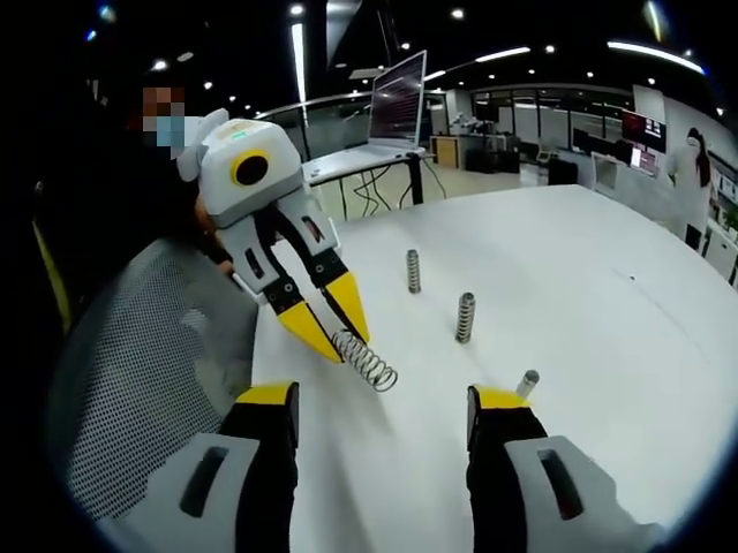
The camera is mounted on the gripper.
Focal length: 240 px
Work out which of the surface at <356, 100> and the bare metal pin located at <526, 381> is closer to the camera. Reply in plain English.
The bare metal pin located at <526, 381> is closest.

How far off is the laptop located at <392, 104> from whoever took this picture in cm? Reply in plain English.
52 cm, roughly.

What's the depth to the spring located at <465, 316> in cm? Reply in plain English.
22 cm or so.

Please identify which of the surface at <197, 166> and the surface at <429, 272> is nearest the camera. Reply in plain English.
the surface at <197, 166>

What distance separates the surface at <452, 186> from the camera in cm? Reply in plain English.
The camera is 345 cm from the surface at <452, 186>.

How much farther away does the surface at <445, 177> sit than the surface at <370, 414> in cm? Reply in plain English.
Close to 376 cm.

